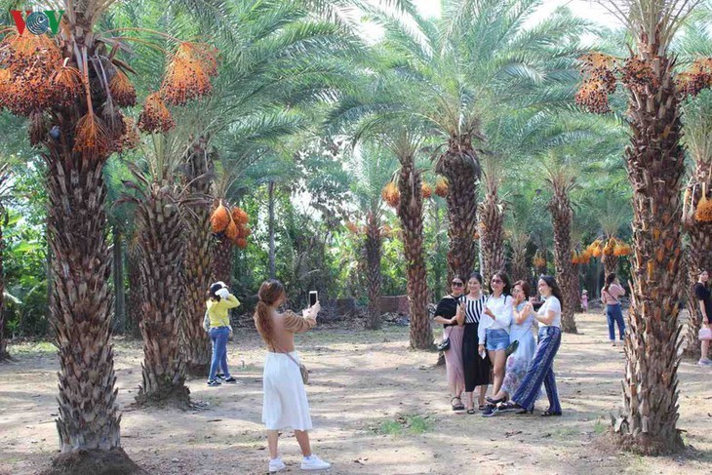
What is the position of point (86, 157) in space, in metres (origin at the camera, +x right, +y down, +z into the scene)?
(-2.35, -0.70, 6.83)

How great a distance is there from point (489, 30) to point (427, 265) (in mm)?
22557

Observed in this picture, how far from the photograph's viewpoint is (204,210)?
46.4ft

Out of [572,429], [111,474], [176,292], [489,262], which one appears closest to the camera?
[111,474]

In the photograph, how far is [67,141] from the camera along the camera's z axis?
22.4 feet

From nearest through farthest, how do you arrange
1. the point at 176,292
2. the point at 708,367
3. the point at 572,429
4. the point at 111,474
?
1. the point at 111,474
2. the point at 572,429
3. the point at 176,292
4. the point at 708,367

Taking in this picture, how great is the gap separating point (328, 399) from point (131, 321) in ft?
49.8

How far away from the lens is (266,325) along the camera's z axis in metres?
6.75

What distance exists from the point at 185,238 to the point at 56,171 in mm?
7119

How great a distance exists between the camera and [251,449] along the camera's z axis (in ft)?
26.6

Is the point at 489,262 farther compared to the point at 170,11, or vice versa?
the point at 489,262

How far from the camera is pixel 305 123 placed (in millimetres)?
18562

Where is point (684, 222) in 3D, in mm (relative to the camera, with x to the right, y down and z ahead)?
(6412, -286, 15305)

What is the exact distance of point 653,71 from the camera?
23.4 ft

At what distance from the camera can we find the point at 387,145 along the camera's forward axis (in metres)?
18.9

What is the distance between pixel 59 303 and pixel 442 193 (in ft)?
50.5

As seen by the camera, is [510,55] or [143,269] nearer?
[143,269]

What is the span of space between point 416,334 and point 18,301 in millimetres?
11721

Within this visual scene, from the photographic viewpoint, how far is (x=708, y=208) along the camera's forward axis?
573 inches

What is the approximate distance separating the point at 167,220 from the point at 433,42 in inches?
287

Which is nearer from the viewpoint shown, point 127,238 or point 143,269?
point 143,269

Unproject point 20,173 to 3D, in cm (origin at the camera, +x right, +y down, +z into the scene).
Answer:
(-1105, -212, 2583)

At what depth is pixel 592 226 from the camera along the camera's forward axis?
3838cm
